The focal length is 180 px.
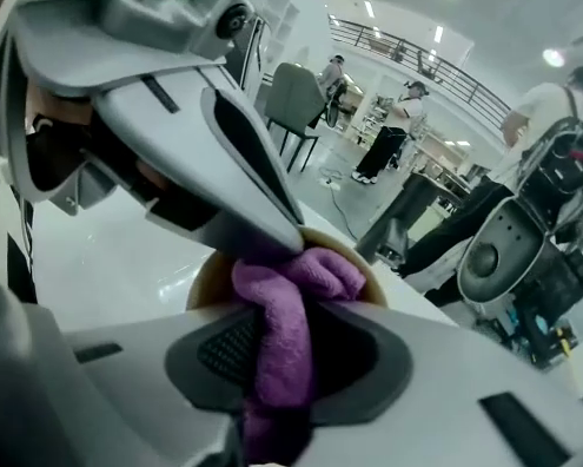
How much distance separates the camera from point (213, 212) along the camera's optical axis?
64mm

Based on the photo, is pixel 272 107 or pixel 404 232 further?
pixel 272 107

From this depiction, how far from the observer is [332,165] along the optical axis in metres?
1.936

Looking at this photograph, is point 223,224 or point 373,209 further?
point 373,209

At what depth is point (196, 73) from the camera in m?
0.057

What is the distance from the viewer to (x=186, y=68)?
51 mm

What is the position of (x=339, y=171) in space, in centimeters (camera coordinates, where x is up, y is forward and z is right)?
(70.2, 190.3, 56.1)

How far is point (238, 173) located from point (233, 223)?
0.020 meters

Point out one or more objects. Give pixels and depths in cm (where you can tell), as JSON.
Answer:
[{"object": "cloth", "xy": [315, 271], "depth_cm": 7.7}, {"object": "mostly hidden bowl", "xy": [201, 278]}]

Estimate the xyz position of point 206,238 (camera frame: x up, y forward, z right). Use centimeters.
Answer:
(-0.3, 7.6, -3.8)

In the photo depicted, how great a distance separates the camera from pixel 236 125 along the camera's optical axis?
0.093 meters

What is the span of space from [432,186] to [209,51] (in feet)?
0.721

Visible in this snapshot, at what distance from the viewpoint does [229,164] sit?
64 mm

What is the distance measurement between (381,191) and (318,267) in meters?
2.302

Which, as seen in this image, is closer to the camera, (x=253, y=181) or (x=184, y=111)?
(x=184, y=111)

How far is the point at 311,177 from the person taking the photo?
1.530 meters

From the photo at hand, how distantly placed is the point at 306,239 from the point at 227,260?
0.050 metres

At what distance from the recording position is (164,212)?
61 mm
